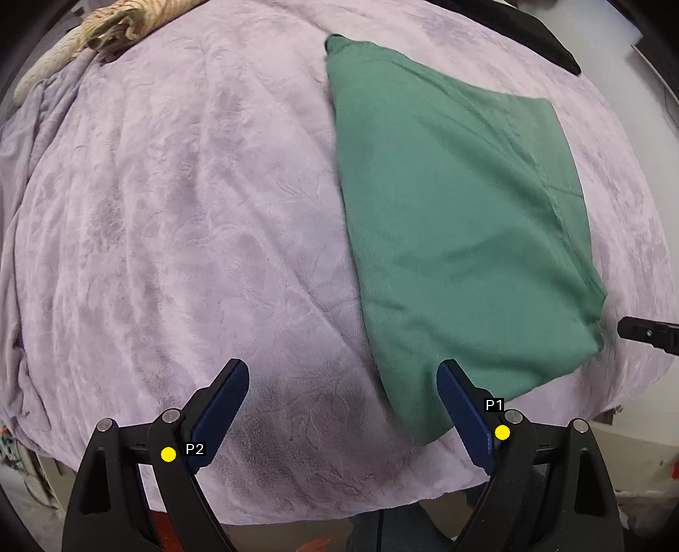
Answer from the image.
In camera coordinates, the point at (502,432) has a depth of sixty-one millimetres.
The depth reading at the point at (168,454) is forty-eight millimetres.
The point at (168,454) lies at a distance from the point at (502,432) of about ninety-seven millimetres.
